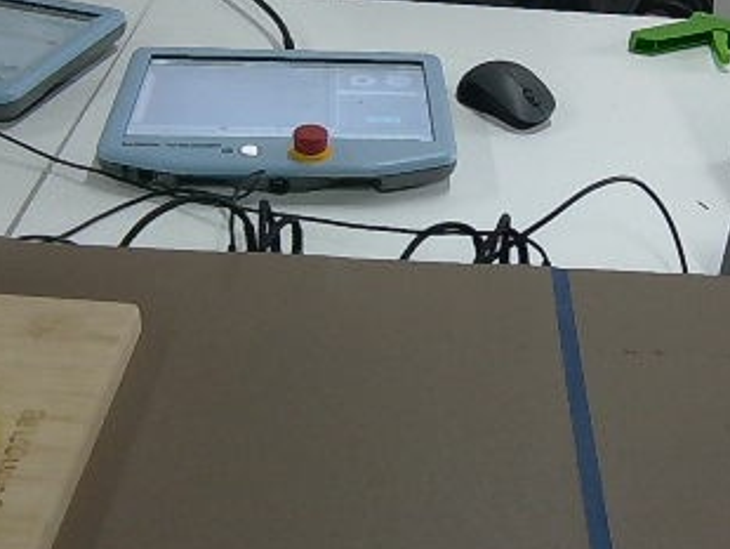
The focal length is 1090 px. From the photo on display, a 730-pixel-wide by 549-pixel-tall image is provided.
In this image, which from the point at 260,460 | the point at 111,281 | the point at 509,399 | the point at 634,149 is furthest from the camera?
the point at 634,149

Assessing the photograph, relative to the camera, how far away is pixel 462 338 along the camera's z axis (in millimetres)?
603

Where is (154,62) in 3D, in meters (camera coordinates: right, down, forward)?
(-0.198, -0.201, 1.041)

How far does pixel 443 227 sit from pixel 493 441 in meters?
0.225

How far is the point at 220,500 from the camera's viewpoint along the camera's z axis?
0.506 metres

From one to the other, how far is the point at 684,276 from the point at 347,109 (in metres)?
0.417

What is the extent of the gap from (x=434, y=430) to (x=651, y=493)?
0.108m

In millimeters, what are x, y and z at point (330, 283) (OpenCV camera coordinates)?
(-19, 5, 638)

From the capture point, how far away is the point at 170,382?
56.8 cm

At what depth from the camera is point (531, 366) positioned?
586mm

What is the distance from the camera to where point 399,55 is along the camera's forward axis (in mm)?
1071

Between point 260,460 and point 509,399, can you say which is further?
point 509,399

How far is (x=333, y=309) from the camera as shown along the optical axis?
2.035 ft

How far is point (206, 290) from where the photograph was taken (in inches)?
24.82

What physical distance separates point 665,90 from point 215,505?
0.767m

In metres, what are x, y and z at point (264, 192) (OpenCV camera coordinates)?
(-0.082, -0.068, 0.906)

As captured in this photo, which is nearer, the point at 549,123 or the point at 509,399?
the point at 509,399

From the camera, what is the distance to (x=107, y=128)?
3.076 ft

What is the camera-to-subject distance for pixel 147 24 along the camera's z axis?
1.177 meters

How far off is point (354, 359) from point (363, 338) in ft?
0.056

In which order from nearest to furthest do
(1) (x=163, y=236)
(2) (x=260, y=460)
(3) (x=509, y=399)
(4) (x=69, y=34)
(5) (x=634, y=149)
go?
1. (2) (x=260, y=460)
2. (3) (x=509, y=399)
3. (1) (x=163, y=236)
4. (5) (x=634, y=149)
5. (4) (x=69, y=34)

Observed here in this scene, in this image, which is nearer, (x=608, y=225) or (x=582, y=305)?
(x=582, y=305)

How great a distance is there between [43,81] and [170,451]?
1.897 feet
